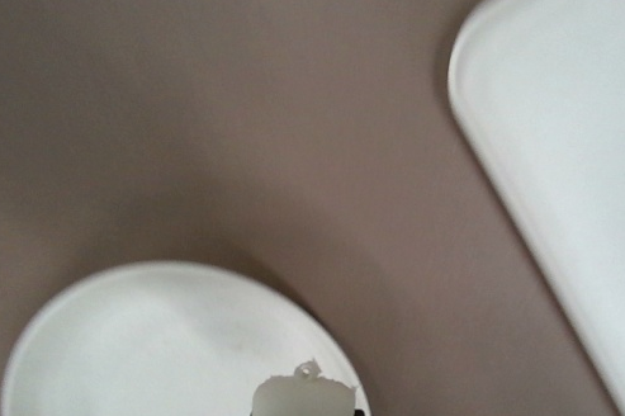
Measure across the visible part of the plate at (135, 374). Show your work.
Physical size ~ 17.2 cm
Opposite edges: (1, 412), (326, 333)
Apparent size = sqrt((326 - 1)**2 + (412 - 333)**2) = 334 px
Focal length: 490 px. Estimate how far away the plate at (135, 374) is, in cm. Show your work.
Distance = focal length * physical size / apparent size = 490 * 17.2 / 334 = 25.2 cm
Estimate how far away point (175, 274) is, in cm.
23.9
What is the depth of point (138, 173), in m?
0.241
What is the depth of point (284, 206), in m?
0.243
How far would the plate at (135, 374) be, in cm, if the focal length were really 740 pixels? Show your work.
Distance = focal length * physical size / apparent size = 740 * 17.2 / 334 = 38.1 cm
